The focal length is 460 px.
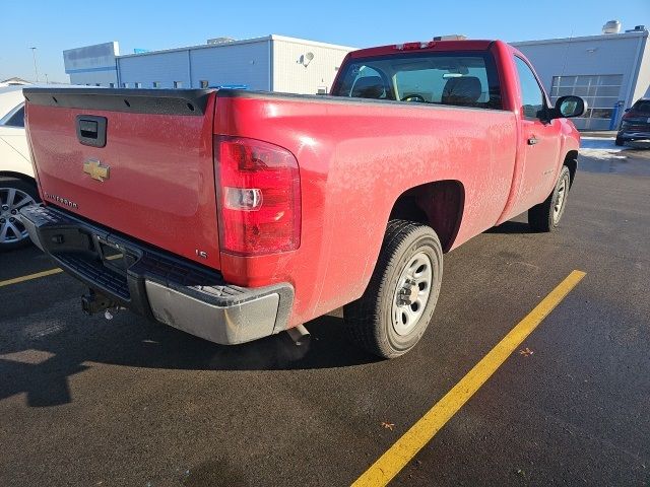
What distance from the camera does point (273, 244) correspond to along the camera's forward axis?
191 centimetres

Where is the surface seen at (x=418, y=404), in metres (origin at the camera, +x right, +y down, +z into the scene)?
(0.53, 0.90, 2.59)

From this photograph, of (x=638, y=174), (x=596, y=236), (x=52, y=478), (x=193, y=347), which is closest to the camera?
(x=52, y=478)

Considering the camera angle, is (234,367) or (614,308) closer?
(234,367)

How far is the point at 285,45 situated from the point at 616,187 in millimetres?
22405

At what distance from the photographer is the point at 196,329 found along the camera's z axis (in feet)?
6.48

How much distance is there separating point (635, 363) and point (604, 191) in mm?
7885

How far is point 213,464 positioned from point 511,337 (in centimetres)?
226

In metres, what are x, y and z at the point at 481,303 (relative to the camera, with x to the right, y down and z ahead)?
(1.33, 0.51, 3.90)

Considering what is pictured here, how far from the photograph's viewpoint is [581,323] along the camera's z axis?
11.9 ft

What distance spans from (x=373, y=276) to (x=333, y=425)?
2.72ft

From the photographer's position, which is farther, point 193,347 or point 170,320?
point 193,347

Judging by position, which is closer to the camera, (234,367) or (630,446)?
(630,446)

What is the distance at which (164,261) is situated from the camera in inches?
86.2

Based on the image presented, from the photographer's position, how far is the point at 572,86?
28594 mm

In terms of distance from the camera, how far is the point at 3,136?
4.57m

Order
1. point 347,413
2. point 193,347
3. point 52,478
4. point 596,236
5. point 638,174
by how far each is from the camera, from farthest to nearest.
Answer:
point 638,174 → point 596,236 → point 193,347 → point 347,413 → point 52,478

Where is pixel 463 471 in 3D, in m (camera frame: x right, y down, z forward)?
(0.64, 1.05, 2.13)

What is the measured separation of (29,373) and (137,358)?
60 centimetres

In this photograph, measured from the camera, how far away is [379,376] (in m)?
2.82

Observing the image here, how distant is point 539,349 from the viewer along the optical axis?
10.5 ft

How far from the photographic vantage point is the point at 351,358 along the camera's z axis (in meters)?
3.01

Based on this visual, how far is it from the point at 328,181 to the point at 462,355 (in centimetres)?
176
